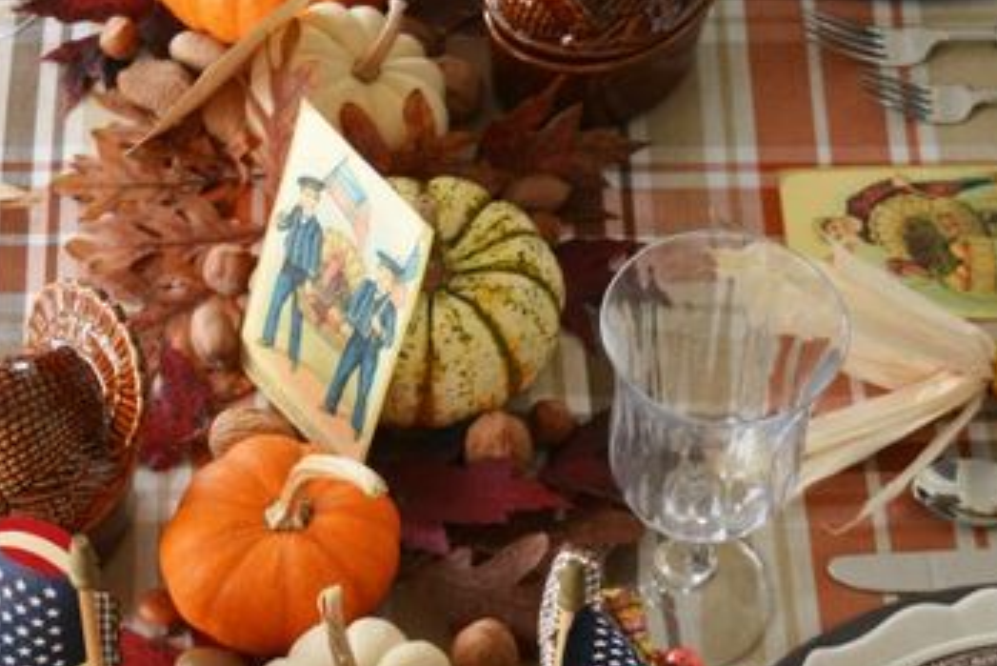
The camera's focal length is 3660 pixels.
Tell me how wide the stemmed glass at pixel (715,413) is. Answer in a sentence. -> The stemmed glass at pixel (715,413) measures 8 centimetres across.
From the image, estimate how long the stemmed glass at pixel (715,413) really is. Answer in a sentence. -> End to end, the stemmed glass at pixel (715,413) spans about 17 centimetres.
Depth estimate for the stemmed glass at pixel (715,413), please. Answer in a sentence. -> The distance from the camera to the stemmed glass at pixel (715,413) comes out to 153 centimetres.
